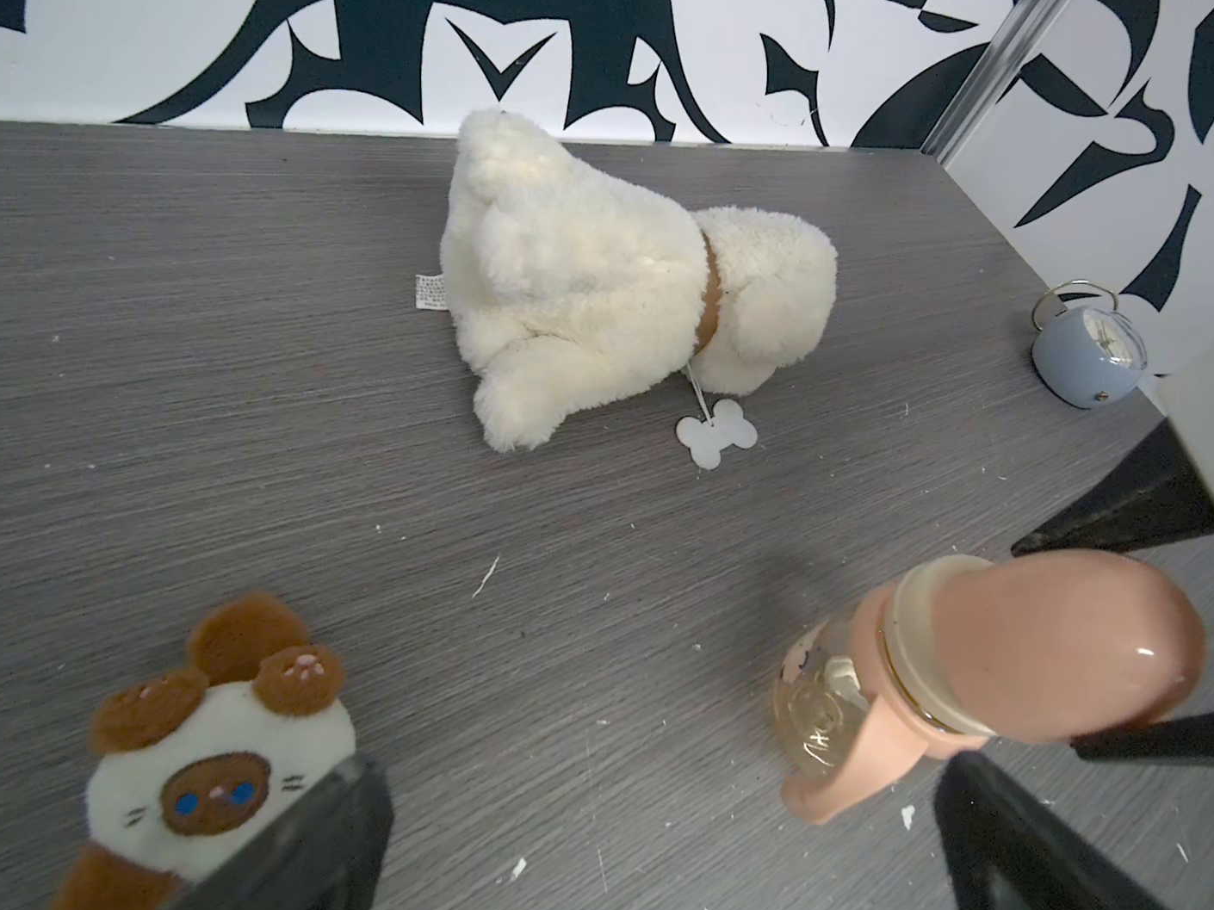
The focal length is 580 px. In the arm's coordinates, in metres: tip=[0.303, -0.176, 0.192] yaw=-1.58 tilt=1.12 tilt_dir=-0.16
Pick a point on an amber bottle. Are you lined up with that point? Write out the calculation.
Amber bottle: at (808, 707)
Spot straight below the gripper: (519, 859)
Gap right in the picture ≈ 0.113 m
Gap up in the picture ≈ 0.052 m
Picture right, in the arm's axes = (cos(yaw), sin(yaw)) = (cos(-1.58), sin(-1.58)) = (-0.009, -1.000)
Picture up, in the arm's axes = (-sin(yaw), cos(yaw)) = (1.000, -0.009)
Move = gap right × picture right + gap up × picture up = 0.113 × (-0.009, -1.000) + 0.052 × (1.000, -0.009) = (0.051, -0.113) m
Goal = tip + move = (0.303, -0.176) + (0.051, -0.113) = (0.354, -0.289) m
Length of the move = √(0.051² + (-0.113)²) = 0.124 m
Lined up (within 0.02 m)? 0.124 ≥ 0.02, so no
